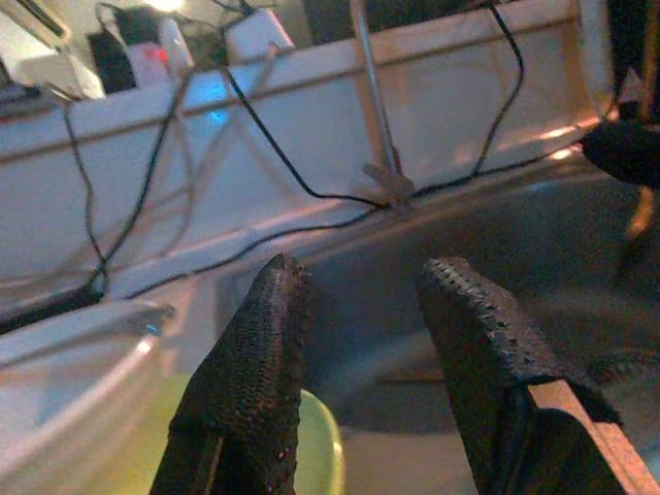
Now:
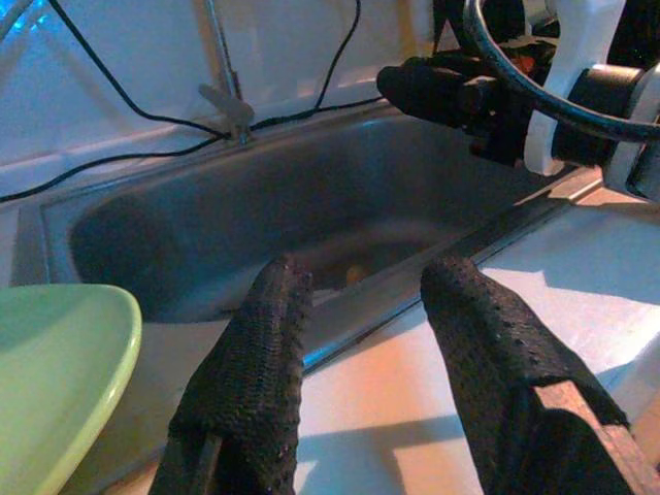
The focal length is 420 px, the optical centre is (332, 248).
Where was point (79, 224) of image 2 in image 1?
hidden
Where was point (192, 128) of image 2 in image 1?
[355, 202]
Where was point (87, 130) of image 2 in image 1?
[268, 208]
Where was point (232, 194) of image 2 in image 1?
[390, 264]
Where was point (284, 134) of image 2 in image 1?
[442, 203]
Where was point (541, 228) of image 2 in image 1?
out of view
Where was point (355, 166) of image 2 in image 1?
[519, 233]
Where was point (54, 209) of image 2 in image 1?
[240, 280]
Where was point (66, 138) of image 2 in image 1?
[252, 215]
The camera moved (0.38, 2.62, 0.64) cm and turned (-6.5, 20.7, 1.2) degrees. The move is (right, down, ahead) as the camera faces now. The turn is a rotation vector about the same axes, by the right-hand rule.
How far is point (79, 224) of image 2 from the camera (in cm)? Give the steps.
Match in image 1: hidden, so can't triangulate
Estimated depth: about 37.6 cm
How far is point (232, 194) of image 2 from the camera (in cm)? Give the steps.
Match in image 1: (390, 264)
Lens distortion: small
With the camera's turn undone = (390, 264) rotated by (6.5, -20.7, -1.2) degrees = (236, 216)
Parallax in y = 216 - 194 = 22 px
Pixels from centre = 216 - 248 = -32 px
Depth = (focal length * move down - pixels from centre * move ahead) / parallax = (420 * 2.62 - (-32) * 0.64) / 22 = (1100.4 - (-20.48)) / 22 = 1120.88 / 22 = 50.9 cm
